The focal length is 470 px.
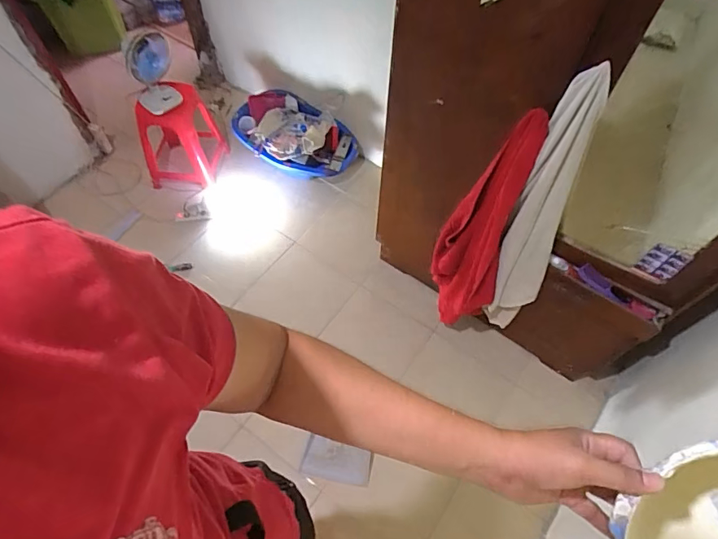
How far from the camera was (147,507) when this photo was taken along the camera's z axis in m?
0.238

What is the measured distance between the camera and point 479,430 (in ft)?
1.375

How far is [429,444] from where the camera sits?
423 millimetres

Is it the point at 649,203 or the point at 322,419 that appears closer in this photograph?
the point at 322,419

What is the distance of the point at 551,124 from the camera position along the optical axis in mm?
1110

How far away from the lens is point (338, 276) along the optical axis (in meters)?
2.232

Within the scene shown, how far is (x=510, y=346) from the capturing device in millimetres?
1977

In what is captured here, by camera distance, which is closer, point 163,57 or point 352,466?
point 352,466

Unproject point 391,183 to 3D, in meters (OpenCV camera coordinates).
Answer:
(0.126, -0.338, 1.828)

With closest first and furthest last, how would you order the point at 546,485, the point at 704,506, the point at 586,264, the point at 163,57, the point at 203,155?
1. the point at 546,485
2. the point at 704,506
3. the point at 586,264
4. the point at 163,57
5. the point at 203,155

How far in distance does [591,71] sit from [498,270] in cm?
63.7

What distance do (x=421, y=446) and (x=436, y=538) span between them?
1.444 metres

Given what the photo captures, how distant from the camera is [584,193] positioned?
5.686 ft

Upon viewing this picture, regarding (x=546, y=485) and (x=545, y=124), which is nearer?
(x=546, y=485)

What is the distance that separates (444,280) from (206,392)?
55.57 inches

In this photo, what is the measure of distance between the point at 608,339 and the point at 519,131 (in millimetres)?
821

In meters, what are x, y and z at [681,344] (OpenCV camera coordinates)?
(1.080, 0.252, 1.556)

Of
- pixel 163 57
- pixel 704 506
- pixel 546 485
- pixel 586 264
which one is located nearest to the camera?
pixel 546 485

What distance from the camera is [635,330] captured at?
4.741 feet

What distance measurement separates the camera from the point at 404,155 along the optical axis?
5.438 feet

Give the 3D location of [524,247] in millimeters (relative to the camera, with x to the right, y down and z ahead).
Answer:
(481, -63, 1350)

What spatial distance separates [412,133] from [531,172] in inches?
18.65

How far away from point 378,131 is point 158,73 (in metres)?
1.205
